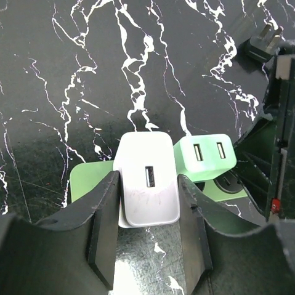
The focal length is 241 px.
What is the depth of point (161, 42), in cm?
26.7
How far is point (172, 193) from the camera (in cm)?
13.4
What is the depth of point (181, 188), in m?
0.127
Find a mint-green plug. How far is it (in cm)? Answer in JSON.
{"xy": [205, 156], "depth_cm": 16.2}
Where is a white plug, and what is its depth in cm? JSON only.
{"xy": [146, 188], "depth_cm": 13.2}
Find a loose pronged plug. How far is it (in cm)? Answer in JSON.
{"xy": [263, 42], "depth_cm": 28.9}
